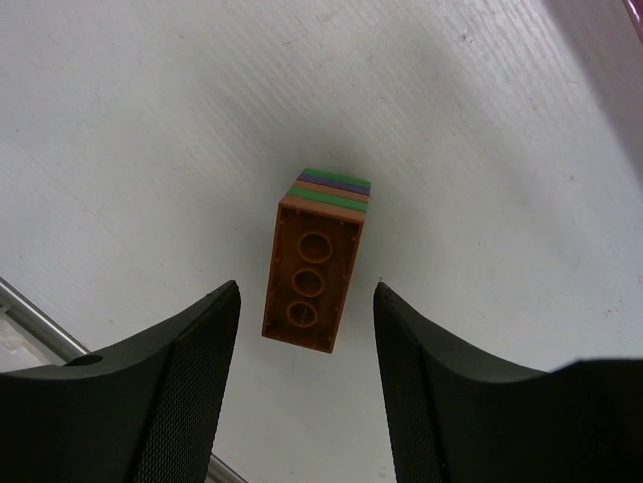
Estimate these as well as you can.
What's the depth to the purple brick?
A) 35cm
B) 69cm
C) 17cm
C)
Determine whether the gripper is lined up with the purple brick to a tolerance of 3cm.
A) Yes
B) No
A)
